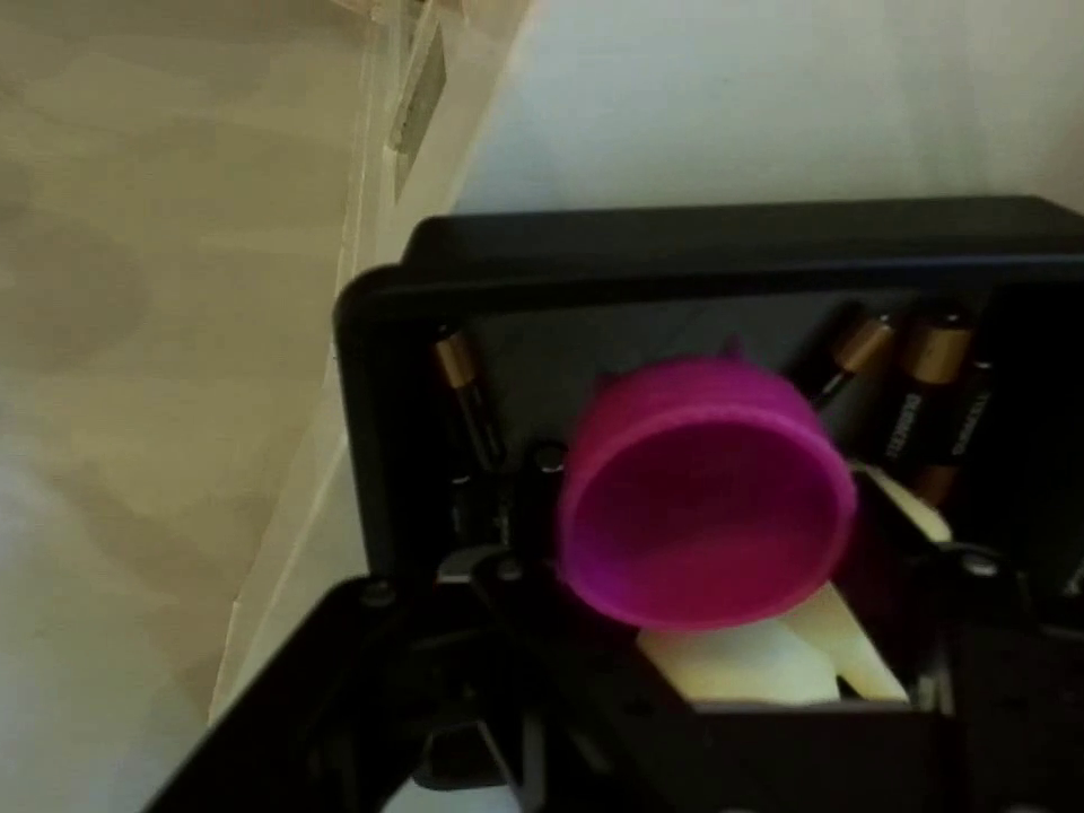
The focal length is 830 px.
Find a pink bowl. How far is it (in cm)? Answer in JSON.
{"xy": [708, 492], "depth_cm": 17.3}
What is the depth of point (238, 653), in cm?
27.5
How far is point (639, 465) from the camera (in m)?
0.173
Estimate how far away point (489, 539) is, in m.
0.218
